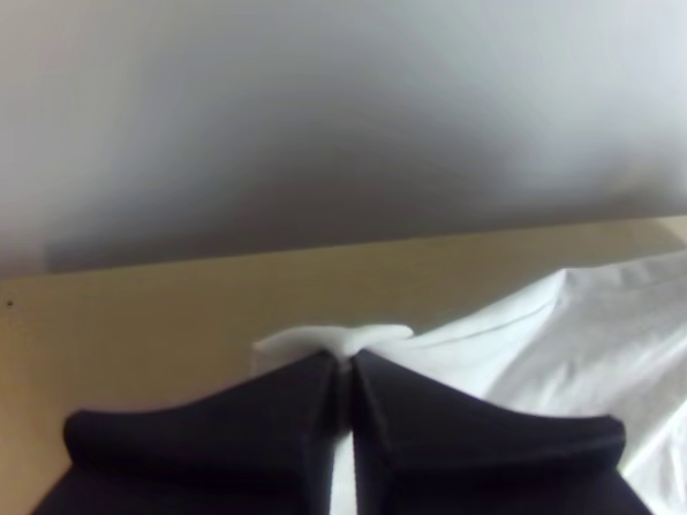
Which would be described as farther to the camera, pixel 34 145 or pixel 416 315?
pixel 34 145

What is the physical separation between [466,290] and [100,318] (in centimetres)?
27.2

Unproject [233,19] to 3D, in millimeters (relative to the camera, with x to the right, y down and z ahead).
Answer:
(-86, -187, 264)

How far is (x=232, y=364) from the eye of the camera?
0.240 m

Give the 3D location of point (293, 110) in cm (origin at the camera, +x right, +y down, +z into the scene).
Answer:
(-4.5, -13.2, 33.8)

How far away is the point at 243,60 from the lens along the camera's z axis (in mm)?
294

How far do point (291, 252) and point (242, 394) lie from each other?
23.8 centimetres

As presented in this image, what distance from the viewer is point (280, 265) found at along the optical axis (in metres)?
0.292

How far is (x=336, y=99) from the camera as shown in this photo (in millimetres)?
337

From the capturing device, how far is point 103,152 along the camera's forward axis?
328 mm

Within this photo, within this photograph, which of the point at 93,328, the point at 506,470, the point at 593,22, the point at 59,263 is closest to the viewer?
the point at 506,470

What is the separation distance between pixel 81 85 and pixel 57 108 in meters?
0.038

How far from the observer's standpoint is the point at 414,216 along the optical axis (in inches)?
18.39

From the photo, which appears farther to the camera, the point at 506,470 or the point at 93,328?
the point at 93,328

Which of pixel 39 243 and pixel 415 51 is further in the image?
pixel 39 243

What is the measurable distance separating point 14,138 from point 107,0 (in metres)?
0.180

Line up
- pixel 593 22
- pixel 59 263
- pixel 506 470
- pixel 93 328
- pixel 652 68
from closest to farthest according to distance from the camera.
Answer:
pixel 506 470 → pixel 93 328 → pixel 593 22 → pixel 652 68 → pixel 59 263

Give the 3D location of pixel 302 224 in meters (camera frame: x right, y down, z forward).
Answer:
(-0.046, -0.038, 0.447)

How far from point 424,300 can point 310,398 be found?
22.0 centimetres

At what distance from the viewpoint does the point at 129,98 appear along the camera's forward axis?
0.965 feet

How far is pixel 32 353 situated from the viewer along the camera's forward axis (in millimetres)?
228

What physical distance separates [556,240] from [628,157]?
27.5 cm

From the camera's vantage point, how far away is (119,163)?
341mm
